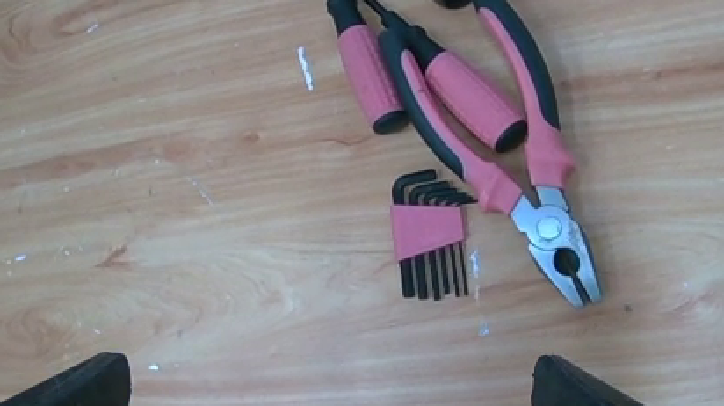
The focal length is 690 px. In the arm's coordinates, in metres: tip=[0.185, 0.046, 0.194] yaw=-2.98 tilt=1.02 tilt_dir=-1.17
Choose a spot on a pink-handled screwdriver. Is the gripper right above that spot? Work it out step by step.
Pink-handled screwdriver: pixel (359, 51)
Going straight down, the gripper lands at: (483, 366)
Error right in the image ≈ -0.054 m
Error up in the image ≈ 0.154 m
Image right, in the arm's axes = (cos(yaw), sin(yaw)) = (cos(-2.98), sin(-2.98)) = (-0.987, -0.161)
Image up, in the arm's axes = (-sin(yaw), cos(yaw)) = (0.161, -0.987)
Move = error right × image right + error up × image up = -0.054 × (-0.987, -0.161) + 0.154 × (0.161, -0.987) = (0.078, -0.143) m
Target = tip + move = (0.185, 0.046) + (0.078, -0.143) = (0.263, -0.097) m
Distance to move = √(0.078² + (-0.143)²) = 0.163 m
Lined up (within 0.02 m)? 0.163 ≥ 0.02, so no
